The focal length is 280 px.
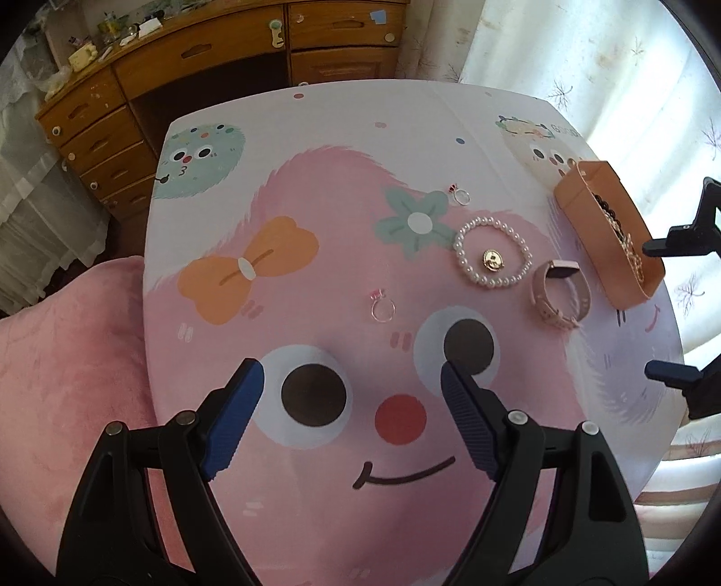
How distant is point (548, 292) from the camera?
205mm

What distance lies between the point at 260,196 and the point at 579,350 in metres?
0.32

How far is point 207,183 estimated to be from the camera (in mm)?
224

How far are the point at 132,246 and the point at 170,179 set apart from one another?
97.3 cm

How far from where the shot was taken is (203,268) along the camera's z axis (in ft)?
0.63

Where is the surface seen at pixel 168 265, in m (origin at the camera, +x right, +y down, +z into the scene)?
(-0.153, -0.014, 0.192)

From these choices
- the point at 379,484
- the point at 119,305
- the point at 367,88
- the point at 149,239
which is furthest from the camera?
the point at 119,305

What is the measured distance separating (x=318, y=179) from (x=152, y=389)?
8.70 inches

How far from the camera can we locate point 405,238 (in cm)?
21.3

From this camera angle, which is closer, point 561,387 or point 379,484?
point 379,484

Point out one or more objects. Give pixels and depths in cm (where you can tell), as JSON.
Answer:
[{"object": "bead bracelet", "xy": [492, 253]}, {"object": "watch", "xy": [561, 293], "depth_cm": 20.6}, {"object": "tray", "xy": [586, 212], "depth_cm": 21.3}, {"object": "tabletop", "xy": [316, 149], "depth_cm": 24.5}]

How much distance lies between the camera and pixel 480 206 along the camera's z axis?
233 millimetres

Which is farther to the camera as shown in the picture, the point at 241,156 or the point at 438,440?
the point at 241,156

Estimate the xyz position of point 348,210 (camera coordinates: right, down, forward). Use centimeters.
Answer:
(-0.4, -5.8, 22.0)

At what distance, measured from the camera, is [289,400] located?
0.539 ft

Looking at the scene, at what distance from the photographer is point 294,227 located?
0.21 m

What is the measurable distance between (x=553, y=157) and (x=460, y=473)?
0.40 metres

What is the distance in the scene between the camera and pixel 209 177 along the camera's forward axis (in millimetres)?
227
